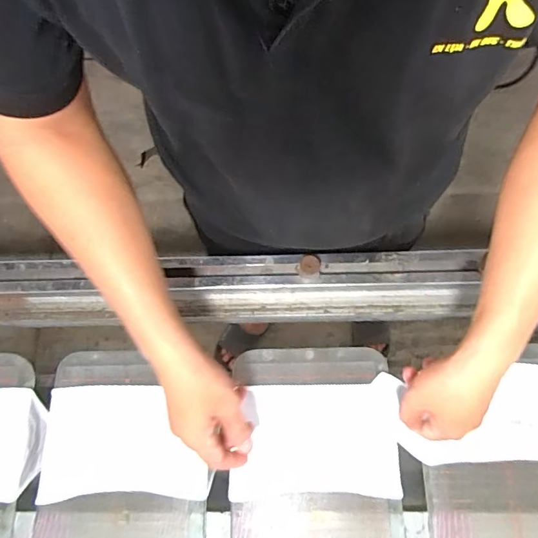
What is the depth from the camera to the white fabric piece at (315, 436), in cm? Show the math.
Opposite edges: (229, 474), (400, 474)
Actual size parallel to the image plane ≈ 20.8 cm
Size in the image = 400 − 229 = 171 px
Focal length ≈ 430 px
Depth = focal length × actual size / size in the image = 430 × 20.8 / 171 = 52.3 cm
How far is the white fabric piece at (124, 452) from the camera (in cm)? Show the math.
Opposite edges: (40, 473), (213, 473)
Actual size parallel to the image plane ≈ 21.2 cm
Size in the image = 213 − 40 = 173 px
Depth = focal length × actual size / size in the image = 430 × 21.2 / 173 = 52.7 cm
